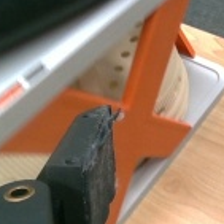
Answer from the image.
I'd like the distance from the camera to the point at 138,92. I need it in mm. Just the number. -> 199
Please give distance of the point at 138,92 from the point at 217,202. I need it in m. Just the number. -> 0.127
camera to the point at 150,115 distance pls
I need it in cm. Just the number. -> 22.3
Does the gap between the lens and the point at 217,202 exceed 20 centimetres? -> Yes
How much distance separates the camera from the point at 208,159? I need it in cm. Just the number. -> 29.3
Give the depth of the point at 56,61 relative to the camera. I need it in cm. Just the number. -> 14.1
